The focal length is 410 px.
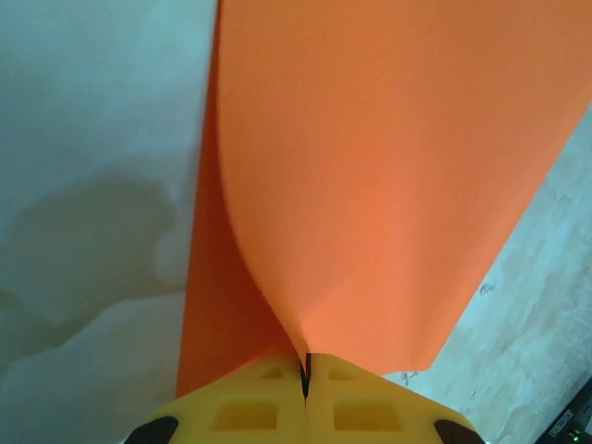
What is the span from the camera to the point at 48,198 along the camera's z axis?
63 mm

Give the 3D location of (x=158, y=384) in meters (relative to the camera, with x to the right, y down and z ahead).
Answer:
(-0.029, 0.034, 0.087)

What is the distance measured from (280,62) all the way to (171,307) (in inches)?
2.08

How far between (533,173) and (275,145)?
0.342 feet

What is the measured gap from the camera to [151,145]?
0.229 ft

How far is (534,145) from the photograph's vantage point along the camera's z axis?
13.4 cm

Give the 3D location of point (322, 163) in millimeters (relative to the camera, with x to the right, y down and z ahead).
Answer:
(6, -13, 94)

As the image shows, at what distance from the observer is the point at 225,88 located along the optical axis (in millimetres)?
75

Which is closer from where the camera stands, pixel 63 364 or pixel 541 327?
pixel 63 364

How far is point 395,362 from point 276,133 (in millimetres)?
96

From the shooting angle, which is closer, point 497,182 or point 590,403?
point 497,182

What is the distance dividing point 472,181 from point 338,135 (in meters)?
0.056

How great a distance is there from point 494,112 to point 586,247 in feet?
0.625

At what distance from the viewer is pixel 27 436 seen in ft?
0.239

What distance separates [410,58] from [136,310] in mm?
82

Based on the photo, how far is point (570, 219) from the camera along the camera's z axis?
8.57 inches

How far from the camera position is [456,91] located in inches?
4.27

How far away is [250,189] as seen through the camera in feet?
0.282

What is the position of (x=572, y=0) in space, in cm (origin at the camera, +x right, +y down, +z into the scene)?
(7.1, -5.7, 10.4)

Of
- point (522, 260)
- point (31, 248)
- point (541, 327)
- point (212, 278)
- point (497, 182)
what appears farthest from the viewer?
point (541, 327)

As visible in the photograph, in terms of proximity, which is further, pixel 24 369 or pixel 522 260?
pixel 522 260

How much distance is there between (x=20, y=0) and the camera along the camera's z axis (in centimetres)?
5.4

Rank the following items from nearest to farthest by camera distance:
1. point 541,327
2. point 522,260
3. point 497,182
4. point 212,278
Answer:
point 212,278, point 497,182, point 522,260, point 541,327
